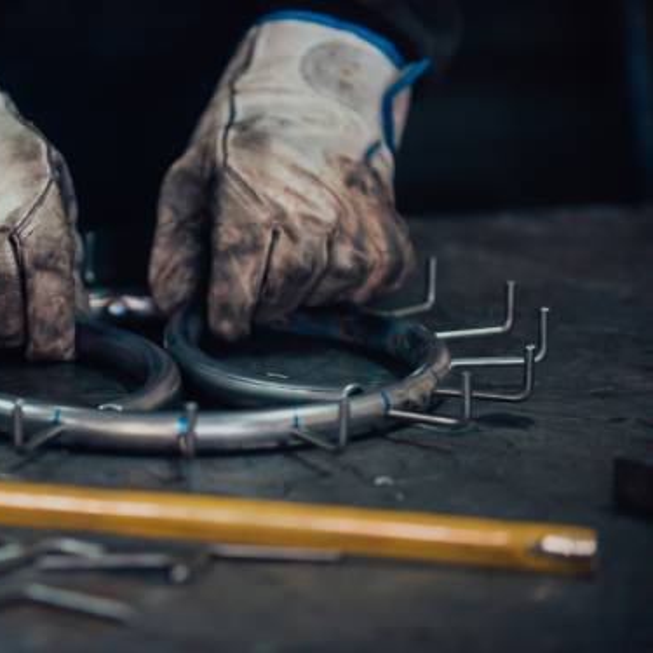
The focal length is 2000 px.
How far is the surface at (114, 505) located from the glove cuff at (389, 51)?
48.6 centimetres
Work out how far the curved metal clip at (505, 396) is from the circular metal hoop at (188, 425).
19.9 centimetres
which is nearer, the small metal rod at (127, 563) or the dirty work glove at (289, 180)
the small metal rod
